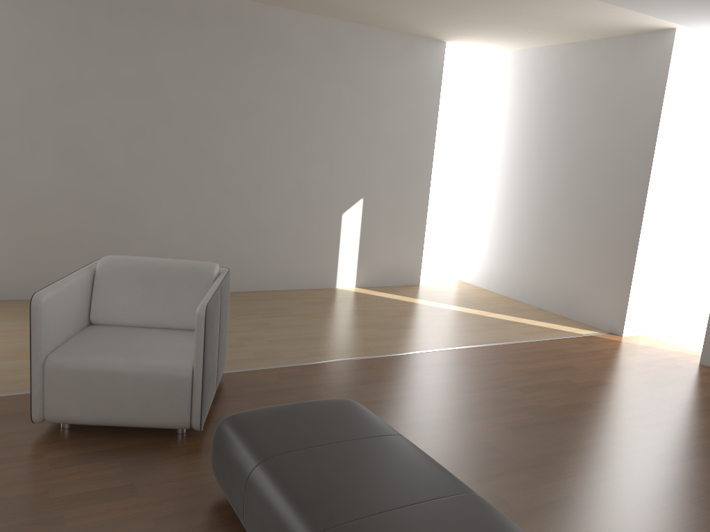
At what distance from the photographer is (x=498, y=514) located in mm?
1889

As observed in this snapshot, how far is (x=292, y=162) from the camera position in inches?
229

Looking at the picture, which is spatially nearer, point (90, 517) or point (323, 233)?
point (90, 517)

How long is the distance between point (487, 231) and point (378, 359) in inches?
124

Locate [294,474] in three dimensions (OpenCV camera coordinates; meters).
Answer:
(-0.20, 0.68, 2.00)

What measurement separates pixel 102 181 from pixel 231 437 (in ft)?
11.3

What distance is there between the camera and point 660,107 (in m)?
5.07

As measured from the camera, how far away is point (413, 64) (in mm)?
6241

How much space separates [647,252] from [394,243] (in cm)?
245

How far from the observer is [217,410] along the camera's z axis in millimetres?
3214

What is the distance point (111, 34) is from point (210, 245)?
6.23 feet

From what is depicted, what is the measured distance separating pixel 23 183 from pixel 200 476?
3279 mm

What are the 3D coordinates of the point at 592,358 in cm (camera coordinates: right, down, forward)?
(181, 71, 470)

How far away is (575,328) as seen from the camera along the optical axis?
18.2 ft

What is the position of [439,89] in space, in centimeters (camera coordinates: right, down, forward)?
(88, -185, 645)

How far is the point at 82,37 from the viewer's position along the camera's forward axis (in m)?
4.75

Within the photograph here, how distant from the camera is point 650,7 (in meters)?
4.12

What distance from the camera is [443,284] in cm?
700

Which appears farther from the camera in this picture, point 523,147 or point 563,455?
point 523,147

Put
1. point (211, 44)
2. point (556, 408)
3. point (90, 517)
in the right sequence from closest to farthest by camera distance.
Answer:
point (90, 517) < point (556, 408) < point (211, 44)

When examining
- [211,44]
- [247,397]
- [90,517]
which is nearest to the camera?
[90,517]

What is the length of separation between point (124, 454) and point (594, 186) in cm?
463

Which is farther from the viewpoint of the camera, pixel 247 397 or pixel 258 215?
pixel 258 215
